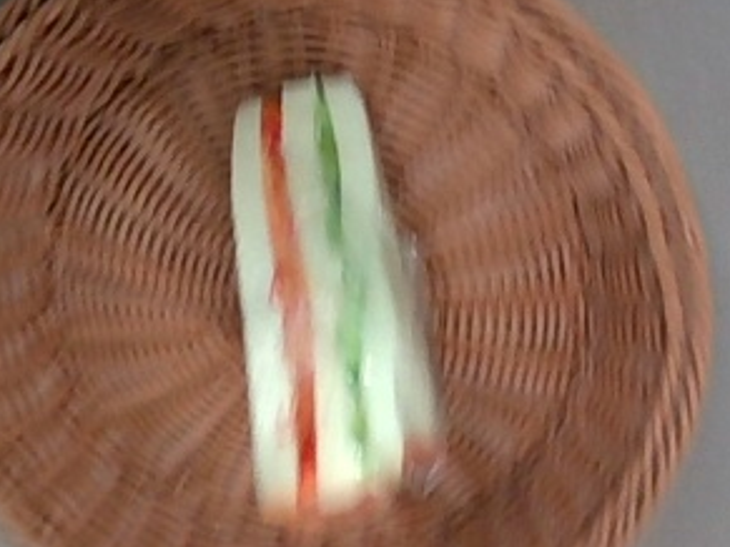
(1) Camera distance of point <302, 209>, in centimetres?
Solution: 33.3
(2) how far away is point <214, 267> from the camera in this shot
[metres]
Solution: 0.385
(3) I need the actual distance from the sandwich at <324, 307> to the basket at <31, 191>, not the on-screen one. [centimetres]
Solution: 13.6
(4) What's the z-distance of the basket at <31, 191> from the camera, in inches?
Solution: 14.9
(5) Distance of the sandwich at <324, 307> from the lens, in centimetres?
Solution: 32.0
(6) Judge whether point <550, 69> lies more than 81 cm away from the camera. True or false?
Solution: false
